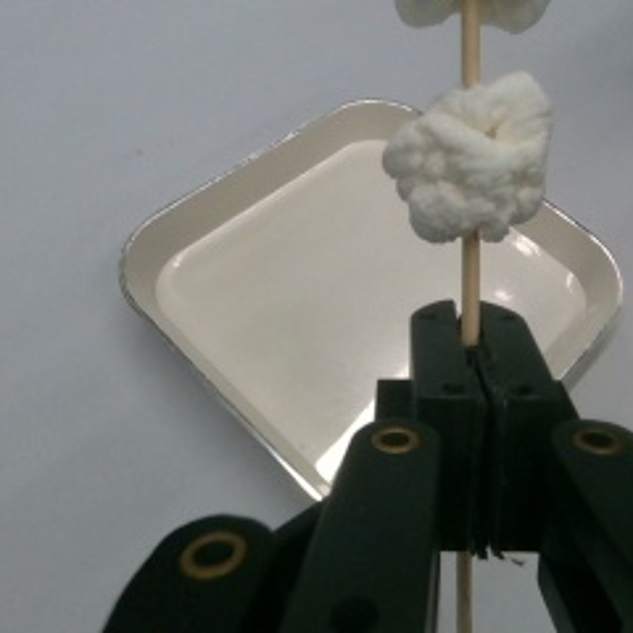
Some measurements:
Query: I'm about to grab the fluffy white marshmallow at (468,151). How wide is it? In centimetres, please.
Result: The physical width of the fluffy white marshmallow at (468,151) comes out to 2.5 cm.
Query: Need depth of the fluffy white marshmallow at (468,151) from the camera. In centimetres, please.
Result: The distance between the lens and the fluffy white marshmallow at (468,151) is 8.6 cm.
